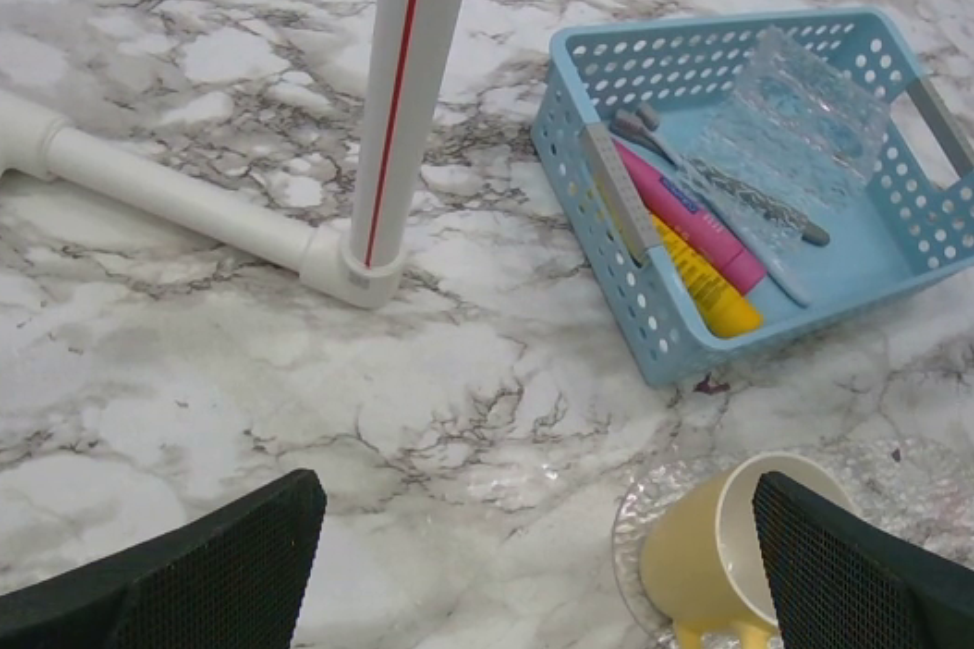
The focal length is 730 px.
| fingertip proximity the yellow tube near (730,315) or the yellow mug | The yellow mug |
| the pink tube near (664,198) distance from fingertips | 36 cm |
